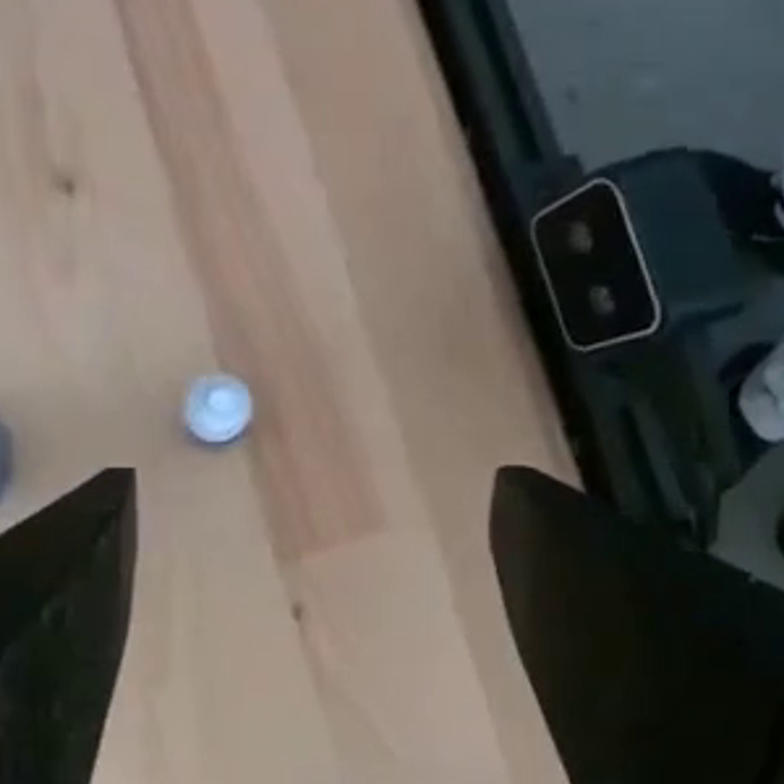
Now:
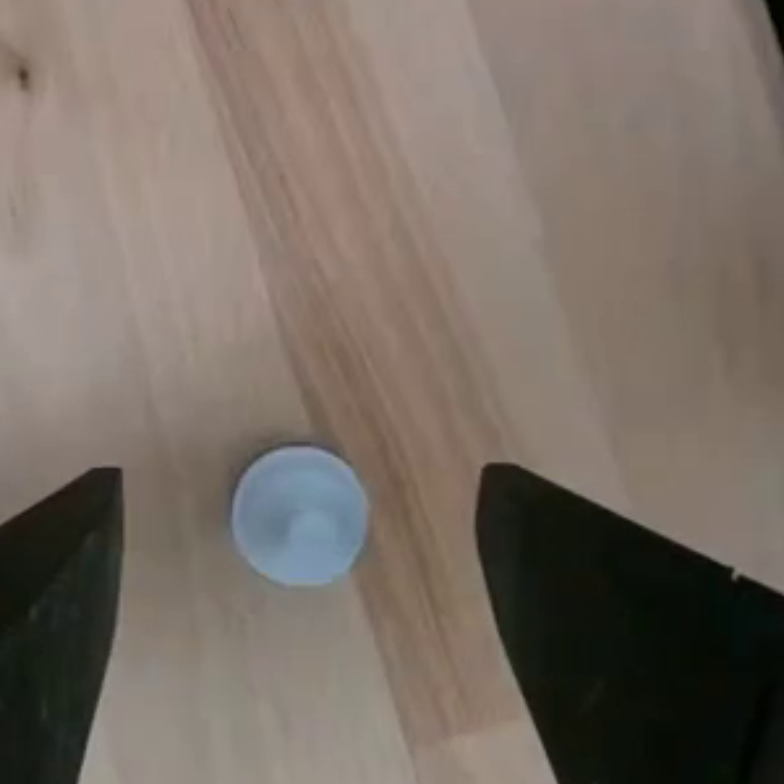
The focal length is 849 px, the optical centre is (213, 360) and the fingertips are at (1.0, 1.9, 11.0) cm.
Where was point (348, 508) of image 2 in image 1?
[241, 403]
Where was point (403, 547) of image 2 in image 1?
[274, 441]
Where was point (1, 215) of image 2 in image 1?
[55, 264]
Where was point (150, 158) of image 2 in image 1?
[139, 235]
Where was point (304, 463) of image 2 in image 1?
[218, 382]
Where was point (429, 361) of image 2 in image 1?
[289, 342]
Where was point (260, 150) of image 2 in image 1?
[200, 233]
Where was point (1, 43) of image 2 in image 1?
[56, 170]
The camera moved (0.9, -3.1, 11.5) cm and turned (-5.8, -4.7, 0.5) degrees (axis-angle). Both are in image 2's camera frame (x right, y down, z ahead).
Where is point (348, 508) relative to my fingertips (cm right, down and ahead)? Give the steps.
In image 1: (241, 403)
Lens distortion: small
Corrected for the turn = (241, 403) rotated by (5.8, 4.7, -0.5) degrees = (311, 316)
Parallax in y = 316 - 508 = -192 px
Pixels from centre = 316 - 360 = -44 px
Depth = (focal length × move down - pixels from centre × move ahead) / parallax = (849 × (-3.1) - (-44) × 11.5) / (-192) = (-2631.9 - (-506)) / (-192) = -2125.9 / (-192) = 11.1 cm
Right of the camera = (x - centre x) × depth / focal length = (348 - 213) × 11.1 / 849 = 1.8 cm
Down from the camera = (y - centre y) × depth / focal length = (508 - 360) × 11.1 / 849 = 1.9 cm
From the fingertips = (right, down, depth) - fingertips = (1.8, 1.9, 11.1) - (1.0, 1.9, 11.0) = (0.8, 0.0, 0.1) cm
Between the fingers? yes
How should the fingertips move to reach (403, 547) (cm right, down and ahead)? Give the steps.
In image 1: (274, 441)
Lens distortion: small
Corrected for the turn = (274, 441) rotated by (5.8, 4.7, -0.5) degrees = (345, 354)
Parallax in y = 354 - 547 = -193 px
Pixels from centre = 354 - 360 = -6 px
Depth = (focal length × move down - pixels from centre × move ahead) / parallax = (849 × (-3.1) - (-6) × 11.5) / (-193) = (-2631.9 - (-69)) / (-193) = -2562.9 / (-193) = 13.3 cm
Right of the camera = (x - centre x) × depth / focal length = (403 - 213) × 13.3 / 849 = 3.0 cm
Down from the camera = (y - centre y) × depth / focal length = (547 - 360) × 13.3 / 849 = 2.9 cm
From the fingertips = (right, down, depth) - fingertips = (3.0, 2.9, 13.3) - (1.0, 1.9, 11.0) = (2.0, 1.0, 2.3) cm
Between the fingers? no
